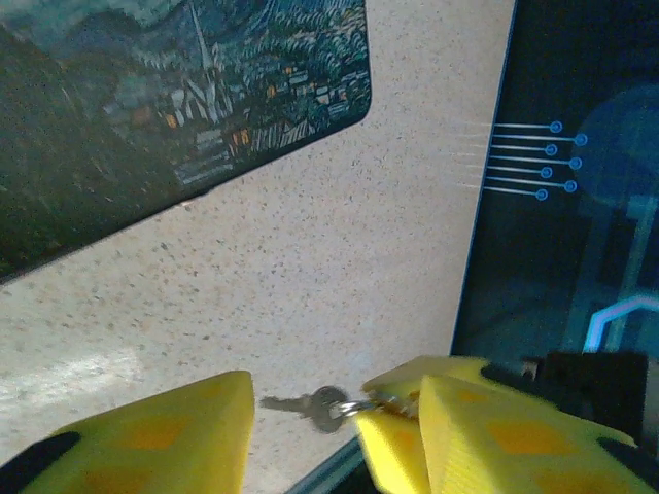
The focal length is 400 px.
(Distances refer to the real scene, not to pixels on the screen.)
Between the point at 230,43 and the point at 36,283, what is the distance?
0.141 meters

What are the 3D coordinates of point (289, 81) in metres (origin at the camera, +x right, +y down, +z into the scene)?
(-0.017, -0.070, 0.169)

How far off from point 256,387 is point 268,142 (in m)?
0.225

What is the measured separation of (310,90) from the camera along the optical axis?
18.0cm

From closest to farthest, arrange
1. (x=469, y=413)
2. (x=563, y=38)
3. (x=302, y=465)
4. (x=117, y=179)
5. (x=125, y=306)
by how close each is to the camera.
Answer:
(x=469, y=413) < (x=117, y=179) < (x=125, y=306) < (x=302, y=465) < (x=563, y=38)

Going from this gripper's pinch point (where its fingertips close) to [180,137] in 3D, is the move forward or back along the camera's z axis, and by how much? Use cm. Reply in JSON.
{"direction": "forward", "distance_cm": 4.2}

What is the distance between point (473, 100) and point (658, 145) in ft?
0.911

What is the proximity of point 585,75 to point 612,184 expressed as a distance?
177 mm

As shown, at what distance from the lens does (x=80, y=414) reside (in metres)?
0.213

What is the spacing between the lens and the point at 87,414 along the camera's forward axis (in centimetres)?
21.6

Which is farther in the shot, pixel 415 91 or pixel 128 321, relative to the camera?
pixel 415 91

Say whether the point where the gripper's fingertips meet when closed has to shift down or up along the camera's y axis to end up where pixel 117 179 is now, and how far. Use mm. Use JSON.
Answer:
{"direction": "up", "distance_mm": 55}

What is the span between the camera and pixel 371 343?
1.552 ft

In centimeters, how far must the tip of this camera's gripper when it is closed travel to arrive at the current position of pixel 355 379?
38.6

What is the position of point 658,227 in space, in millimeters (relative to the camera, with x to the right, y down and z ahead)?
(482, -27, 581)

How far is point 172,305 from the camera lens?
0.246 metres

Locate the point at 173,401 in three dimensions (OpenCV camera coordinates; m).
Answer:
(-0.029, 0.029, 0.074)

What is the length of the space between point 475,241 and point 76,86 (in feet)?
2.345

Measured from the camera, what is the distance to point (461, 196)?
2.028 ft

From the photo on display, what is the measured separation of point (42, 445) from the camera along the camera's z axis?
61mm

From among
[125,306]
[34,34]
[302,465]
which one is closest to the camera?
[34,34]

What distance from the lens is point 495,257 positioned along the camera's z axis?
0.716 meters

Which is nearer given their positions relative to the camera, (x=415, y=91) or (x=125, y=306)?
(x=125, y=306)

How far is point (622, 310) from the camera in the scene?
24.05 inches

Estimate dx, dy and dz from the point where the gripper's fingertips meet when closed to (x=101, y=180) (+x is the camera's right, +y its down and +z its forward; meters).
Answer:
(-0.069, -0.054, 0.025)

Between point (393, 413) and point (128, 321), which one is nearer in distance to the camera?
point (393, 413)
